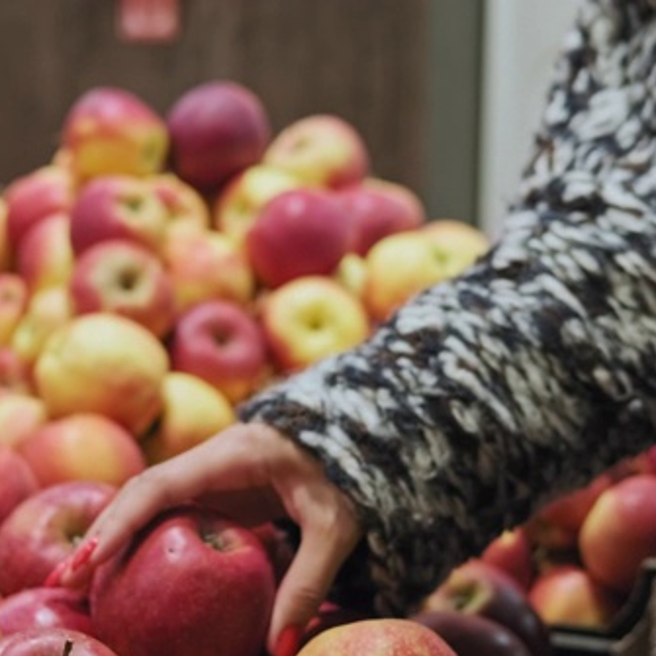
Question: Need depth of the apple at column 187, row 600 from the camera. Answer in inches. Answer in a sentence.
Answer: The distance between the lens and the apple at column 187, row 600 is 37.2 inches.

